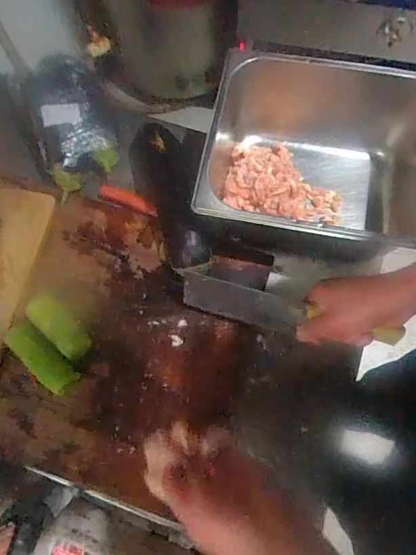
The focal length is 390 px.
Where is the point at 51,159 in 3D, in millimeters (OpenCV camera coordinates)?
(-239, -180, 590)

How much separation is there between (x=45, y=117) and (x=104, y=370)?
1.292 ft

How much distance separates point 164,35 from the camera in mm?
1066

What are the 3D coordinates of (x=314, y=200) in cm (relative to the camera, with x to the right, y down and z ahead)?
(17.5, -12.7, 63.6)

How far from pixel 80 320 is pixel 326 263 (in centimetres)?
37.4

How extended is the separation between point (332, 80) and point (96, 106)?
14.21 inches

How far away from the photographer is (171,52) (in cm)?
117.0

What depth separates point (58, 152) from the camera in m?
0.59

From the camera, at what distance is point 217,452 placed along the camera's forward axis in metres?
0.39

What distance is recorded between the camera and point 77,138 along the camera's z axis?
0.60 meters

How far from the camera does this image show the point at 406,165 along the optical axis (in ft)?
2.10

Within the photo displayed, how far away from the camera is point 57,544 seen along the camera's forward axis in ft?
1.49

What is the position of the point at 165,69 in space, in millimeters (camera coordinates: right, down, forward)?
(-137, -671, 1248)

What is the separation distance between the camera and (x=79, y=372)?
0.52 meters

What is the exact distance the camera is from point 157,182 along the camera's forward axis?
0.63 metres

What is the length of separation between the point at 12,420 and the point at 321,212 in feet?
1.80

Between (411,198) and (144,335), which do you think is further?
(411,198)

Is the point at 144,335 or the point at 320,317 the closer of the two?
the point at 320,317

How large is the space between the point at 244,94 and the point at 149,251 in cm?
28.6

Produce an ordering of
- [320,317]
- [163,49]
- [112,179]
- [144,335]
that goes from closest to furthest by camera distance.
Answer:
[320,317], [144,335], [112,179], [163,49]

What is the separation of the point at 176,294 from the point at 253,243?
14.3 centimetres

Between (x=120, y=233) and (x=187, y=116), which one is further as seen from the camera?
(x=187, y=116)

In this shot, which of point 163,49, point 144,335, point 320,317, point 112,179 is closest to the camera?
point 320,317
